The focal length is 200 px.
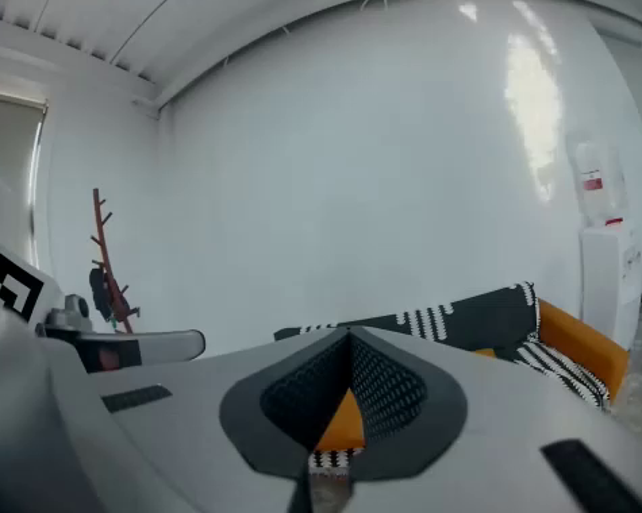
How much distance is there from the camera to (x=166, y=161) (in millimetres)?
1509

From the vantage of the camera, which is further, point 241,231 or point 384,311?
point 241,231

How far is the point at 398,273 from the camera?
3.219ft

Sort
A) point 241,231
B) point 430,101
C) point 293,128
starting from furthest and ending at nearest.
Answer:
point 241,231 → point 293,128 → point 430,101

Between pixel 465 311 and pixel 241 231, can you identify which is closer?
pixel 465 311

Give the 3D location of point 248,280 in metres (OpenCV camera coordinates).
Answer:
(-0.472, 0.158, 1.321)

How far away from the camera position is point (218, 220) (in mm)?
1343

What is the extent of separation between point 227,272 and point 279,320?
1.574 feet

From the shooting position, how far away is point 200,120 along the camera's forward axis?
1.31 metres

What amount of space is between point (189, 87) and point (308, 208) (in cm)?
163.2

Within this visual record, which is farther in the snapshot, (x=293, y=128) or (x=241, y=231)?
(x=241, y=231)

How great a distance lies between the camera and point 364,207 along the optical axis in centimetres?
98.6

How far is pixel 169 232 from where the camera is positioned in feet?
5.20

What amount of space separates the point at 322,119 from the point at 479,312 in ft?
4.31

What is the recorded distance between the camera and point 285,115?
3.459 feet

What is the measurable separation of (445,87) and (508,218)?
2.517ft

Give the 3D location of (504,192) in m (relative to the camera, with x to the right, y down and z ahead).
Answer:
(0.888, -0.289, 0.715)

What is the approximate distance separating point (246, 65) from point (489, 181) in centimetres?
179.6

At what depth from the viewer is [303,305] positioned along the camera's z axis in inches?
47.40

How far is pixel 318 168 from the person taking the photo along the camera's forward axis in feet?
3.40

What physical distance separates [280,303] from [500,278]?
1.24 metres

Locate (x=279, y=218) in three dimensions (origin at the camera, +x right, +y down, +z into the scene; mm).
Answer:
(-246, -219, 1169)

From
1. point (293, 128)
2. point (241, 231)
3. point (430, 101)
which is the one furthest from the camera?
point (241, 231)
